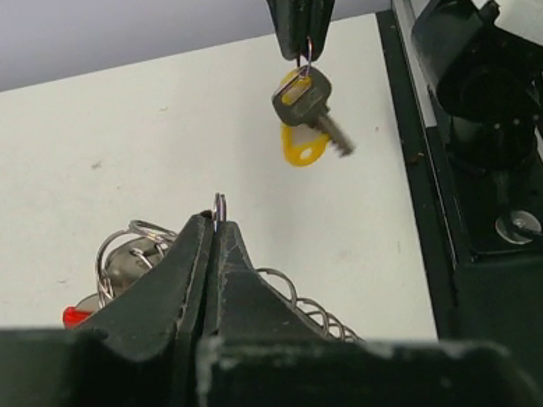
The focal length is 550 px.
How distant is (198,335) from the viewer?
3.03 inches

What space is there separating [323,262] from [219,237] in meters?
0.32

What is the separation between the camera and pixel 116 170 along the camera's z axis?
57.2 centimetres

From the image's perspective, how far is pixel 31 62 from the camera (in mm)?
763

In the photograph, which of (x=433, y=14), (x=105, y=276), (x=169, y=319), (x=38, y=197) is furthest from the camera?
(x=38, y=197)

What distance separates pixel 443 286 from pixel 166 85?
1.306 ft

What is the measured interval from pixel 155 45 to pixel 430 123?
409mm

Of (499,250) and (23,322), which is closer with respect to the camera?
(499,250)

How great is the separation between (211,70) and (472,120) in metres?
0.34

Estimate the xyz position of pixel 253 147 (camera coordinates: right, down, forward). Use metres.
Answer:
(-0.019, -0.057, 0.544)

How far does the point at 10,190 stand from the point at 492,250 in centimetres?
49.0

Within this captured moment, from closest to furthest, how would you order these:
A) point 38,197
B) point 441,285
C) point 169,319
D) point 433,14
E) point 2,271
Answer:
point 169,319, point 433,14, point 441,285, point 2,271, point 38,197

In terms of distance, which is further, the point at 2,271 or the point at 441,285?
the point at 2,271

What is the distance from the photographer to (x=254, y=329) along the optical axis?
0.08 metres

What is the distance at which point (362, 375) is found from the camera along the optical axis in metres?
0.03

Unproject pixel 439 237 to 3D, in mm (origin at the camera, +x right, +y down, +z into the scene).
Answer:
(129, 26, 437)

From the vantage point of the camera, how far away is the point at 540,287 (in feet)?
1.28

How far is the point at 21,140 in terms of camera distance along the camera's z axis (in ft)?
2.13

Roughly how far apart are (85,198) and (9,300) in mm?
124

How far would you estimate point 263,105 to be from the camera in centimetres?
58.2

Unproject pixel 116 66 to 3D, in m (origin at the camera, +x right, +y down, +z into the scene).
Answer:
(-0.224, -0.198, 0.767)

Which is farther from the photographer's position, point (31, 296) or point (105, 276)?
point (31, 296)

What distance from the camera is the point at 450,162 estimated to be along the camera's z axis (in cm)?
46.4
